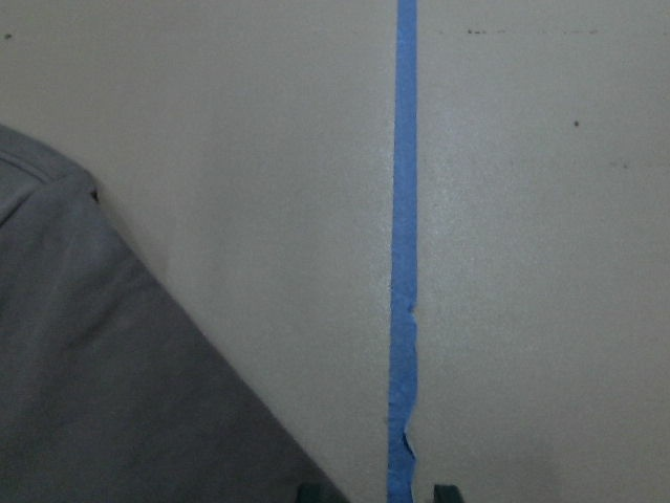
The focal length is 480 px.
How far would I have to move to get from the spot at (147, 158) to the spot at (431, 253) in a straight line, in inches? Just the number. Answer: 5.3
I need the actual distance from the spot at (286, 114) to the spot at (523, 378), not the on-screen one. Use inches. Just the number. Answer: 6.1
the depth at the spot at (22, 348), in inches? Just the number. Answer: 7.4
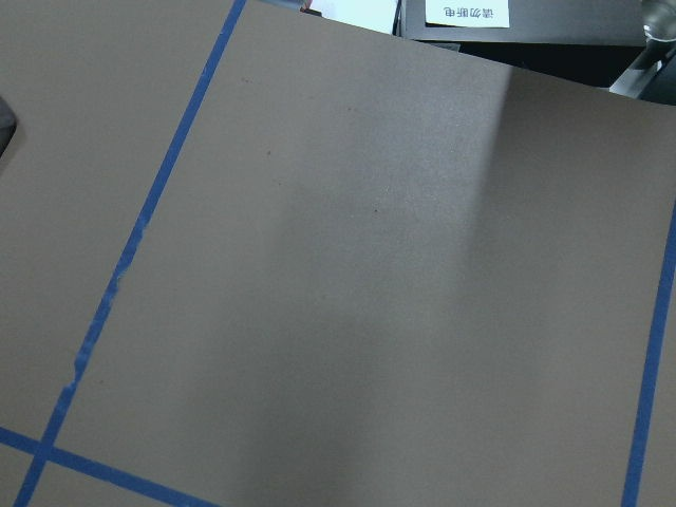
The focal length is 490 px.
How far would I have to move to get from the spot at (462, 229) to the spot at (529, 271) in a straight line, in inches? Just the number. Answer: 2.4
I need the actual distance from the spot at (378, 202) to the spot at (101, 45), not the on-screen one. Use inches. Just the number. Answer: 11.1
the depth at the spot at (378, 202), in inches? Just the number. Answer: 15.4
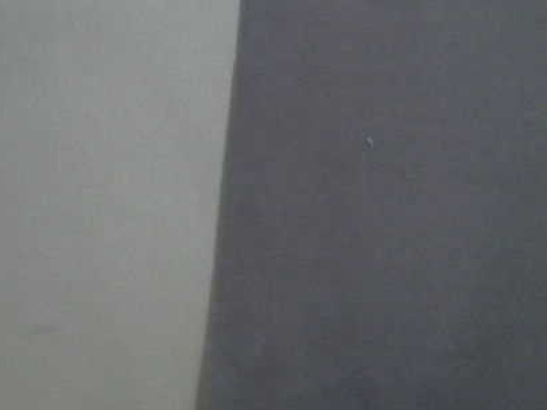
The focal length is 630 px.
How far would I have to move to get from the spot at (134, 343) to the spot at (297, 111) in a straight line, in inches? Just the number. Answer: 2.9
I need the actual distance from the spot at (449, 161) to the spot at (268, 99), not the on-screen one. Use inches. Just the number. Answer: 2.0
the depth at the spot at (263, 123), in inches? Just the number. Answer: 6.5
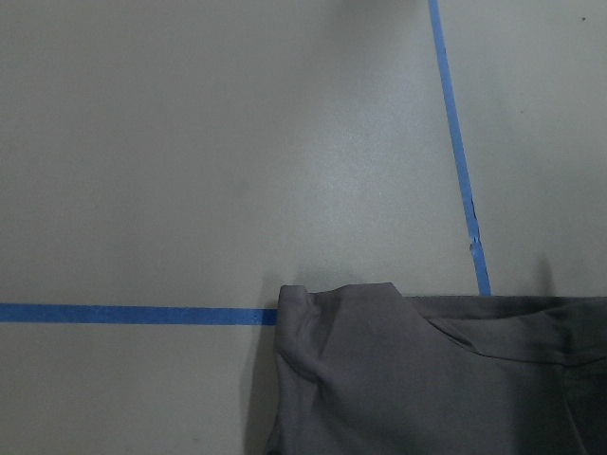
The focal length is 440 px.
How far would I have to move to get from the spot at (35, 31) to the spot at (272, 15) in a straight line, in inches? Just the number. Answer: 6.9
I need the actual distance from the spot at (417, 269) to the spot at (156, 269), not the on-screen one. Use inches. Just the number. Answer: 6.9
the depth at the spot at (35, 31), in inches? Just the number. Answer: 11.9
